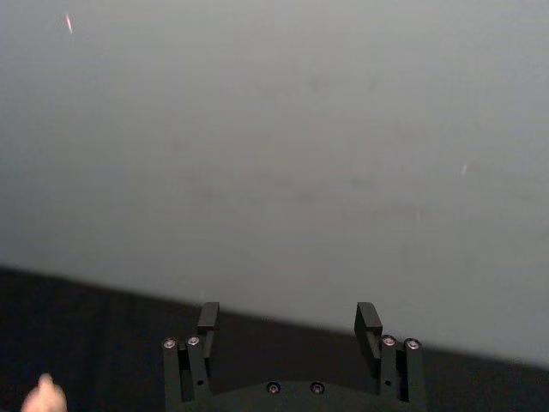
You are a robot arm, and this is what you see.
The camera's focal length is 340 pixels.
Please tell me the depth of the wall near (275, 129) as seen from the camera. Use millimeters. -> 364 mm
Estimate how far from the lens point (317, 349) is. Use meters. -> 0.378 m
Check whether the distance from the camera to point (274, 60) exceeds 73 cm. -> no
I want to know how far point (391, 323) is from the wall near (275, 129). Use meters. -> 0.261 m
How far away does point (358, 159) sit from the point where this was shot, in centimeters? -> 34.9 cm
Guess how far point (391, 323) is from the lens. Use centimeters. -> 39.5 cm
